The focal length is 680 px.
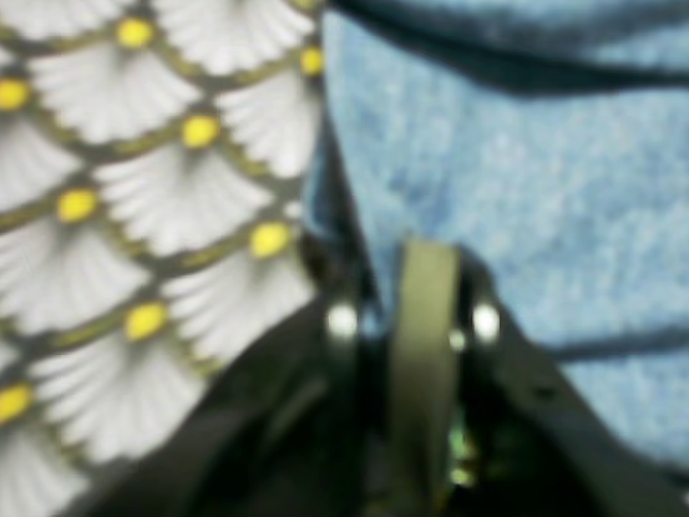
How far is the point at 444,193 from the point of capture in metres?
0.126

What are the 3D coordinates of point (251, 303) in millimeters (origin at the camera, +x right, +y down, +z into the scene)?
(-18, 9, 131)

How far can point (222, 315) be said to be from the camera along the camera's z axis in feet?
0.429

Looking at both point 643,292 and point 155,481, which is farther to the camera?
point 643,292

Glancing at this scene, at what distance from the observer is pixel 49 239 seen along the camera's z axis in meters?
0.139

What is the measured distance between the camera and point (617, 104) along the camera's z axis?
0.131 meters

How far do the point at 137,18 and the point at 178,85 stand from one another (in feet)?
0.063

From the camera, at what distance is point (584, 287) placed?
0.117 meters

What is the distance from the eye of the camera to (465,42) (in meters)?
0.138

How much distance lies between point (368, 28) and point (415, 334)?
0.238 feet

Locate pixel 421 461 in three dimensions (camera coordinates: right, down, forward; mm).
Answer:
(11, 30, 96)

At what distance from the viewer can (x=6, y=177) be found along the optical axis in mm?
144

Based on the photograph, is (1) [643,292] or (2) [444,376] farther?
(1) [643,292]

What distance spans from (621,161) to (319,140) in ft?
0.192

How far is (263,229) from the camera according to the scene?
0.136m

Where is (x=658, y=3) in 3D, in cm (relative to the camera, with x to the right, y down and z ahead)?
(6.0, -4.8, 13.0)

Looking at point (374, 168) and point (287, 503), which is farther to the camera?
point (374, 168)

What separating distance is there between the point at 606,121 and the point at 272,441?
0.299 ft

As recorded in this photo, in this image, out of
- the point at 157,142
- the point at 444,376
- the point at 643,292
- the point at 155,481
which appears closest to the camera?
the point at 155,481

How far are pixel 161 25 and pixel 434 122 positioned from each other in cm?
6.4

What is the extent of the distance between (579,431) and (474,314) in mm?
26

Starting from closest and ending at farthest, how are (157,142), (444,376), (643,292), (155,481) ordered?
(155,481) → (444,376) → (643,292) → (157,142)

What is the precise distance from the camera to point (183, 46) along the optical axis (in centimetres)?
15.1
